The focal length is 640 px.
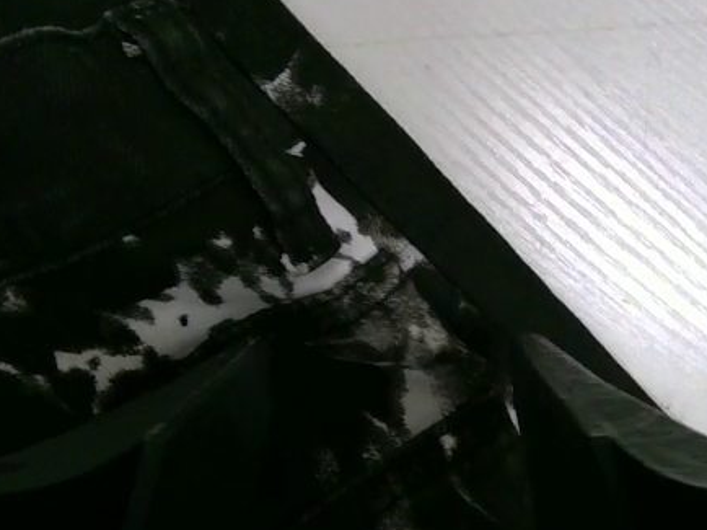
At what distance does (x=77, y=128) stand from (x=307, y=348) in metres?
0.07

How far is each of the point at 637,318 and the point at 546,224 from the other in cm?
3.5

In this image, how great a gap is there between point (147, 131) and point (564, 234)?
0.10m

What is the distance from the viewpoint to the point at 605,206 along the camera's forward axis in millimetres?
156

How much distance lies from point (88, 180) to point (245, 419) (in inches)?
2.42

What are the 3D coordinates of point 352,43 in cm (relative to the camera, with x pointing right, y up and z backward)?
(0.0, 5.2, -15.1)

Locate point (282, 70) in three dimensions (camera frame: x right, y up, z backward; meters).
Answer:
(-0.016, 0.044, -0.148)

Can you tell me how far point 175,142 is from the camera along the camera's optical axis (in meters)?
0.14

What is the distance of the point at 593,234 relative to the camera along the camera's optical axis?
0.513ft

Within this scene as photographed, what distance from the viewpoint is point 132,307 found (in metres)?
0.14

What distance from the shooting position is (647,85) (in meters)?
0.15

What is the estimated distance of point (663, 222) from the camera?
0.16 metres

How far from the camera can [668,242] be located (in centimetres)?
15.7

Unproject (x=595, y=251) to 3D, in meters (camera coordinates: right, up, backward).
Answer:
(0.061, 0.003, -0.157)

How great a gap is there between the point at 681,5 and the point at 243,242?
12.2 centimetres

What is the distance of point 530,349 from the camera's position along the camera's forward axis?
0.13 metres

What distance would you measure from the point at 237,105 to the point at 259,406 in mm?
66

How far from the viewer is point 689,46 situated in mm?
153
